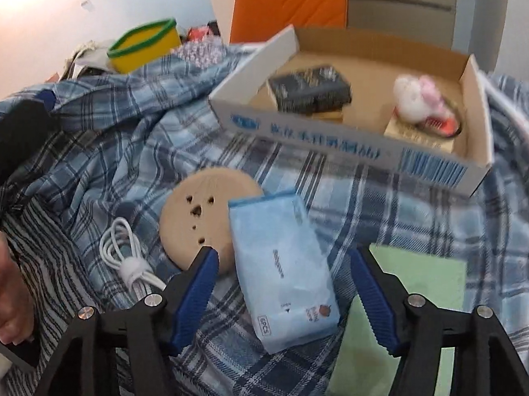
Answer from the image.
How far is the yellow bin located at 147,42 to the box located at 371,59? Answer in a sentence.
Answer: The straight-line distance between the yellow bin located at 147,42 and the box located at 371,59 is 0.347 metres.
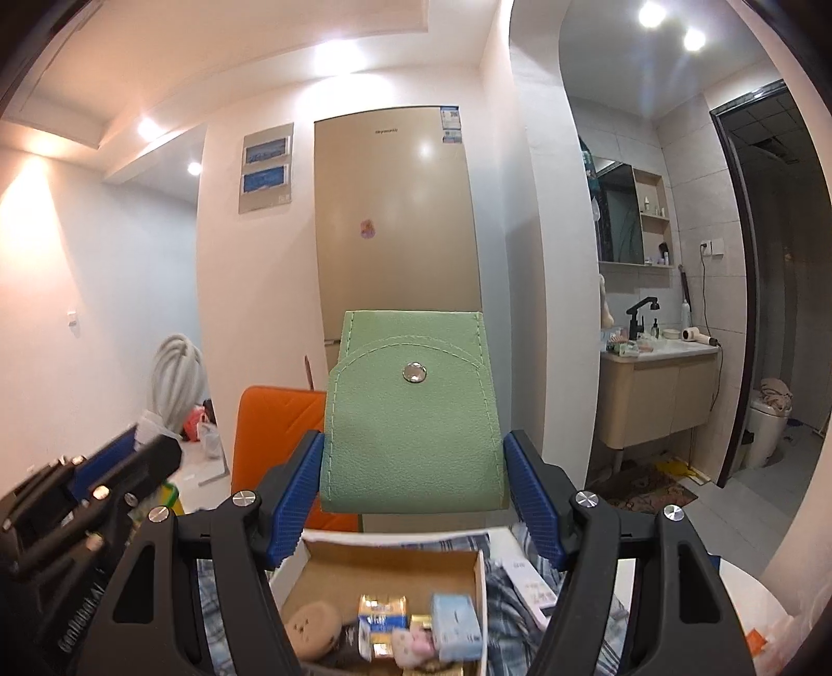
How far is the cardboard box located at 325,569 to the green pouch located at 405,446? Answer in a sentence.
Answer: The straight-line distance between the cardboard box located at 325,569 and the green pouch located at 405,446 is 0.363 metres.
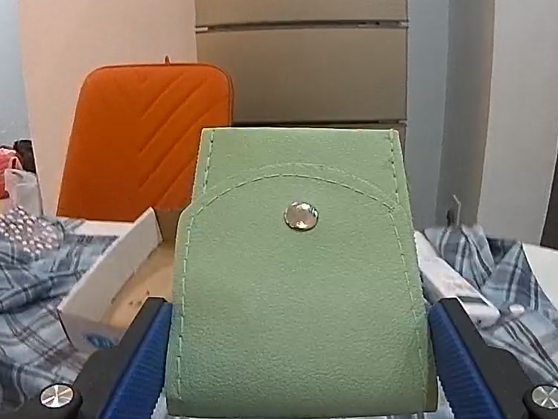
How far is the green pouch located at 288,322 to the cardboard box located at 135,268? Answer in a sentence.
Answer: The straight-line distance between the green pouch located at 288,322 and the cardboard box located at 135,268 is 0.356 metres.
